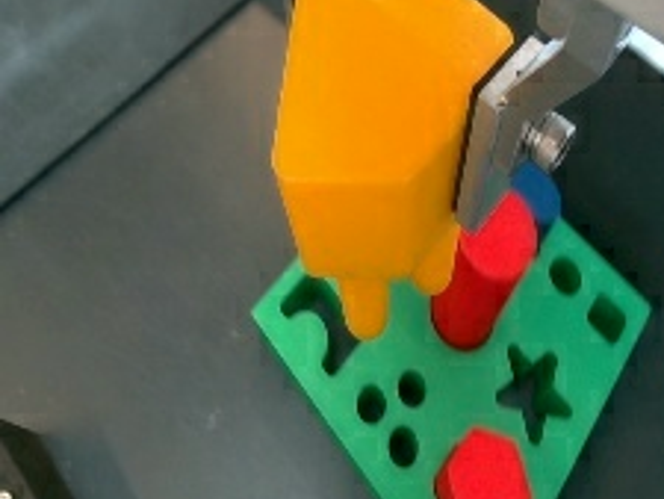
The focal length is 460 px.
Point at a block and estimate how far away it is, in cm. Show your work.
Pixel: (388, 54)
Endpoints: (278, 115), (454, 161)
Apparent size = sqrt((454 - 278)^2 + (161 - 115)^2) = 182 px
Actual size ≈ 4.6 cm
Distance = focal length * actual size / apparent size = 460 * 4.6 / 182 = 11.6 cm
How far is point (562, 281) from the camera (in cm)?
40.4
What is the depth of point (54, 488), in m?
0.334
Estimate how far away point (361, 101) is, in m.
0.115
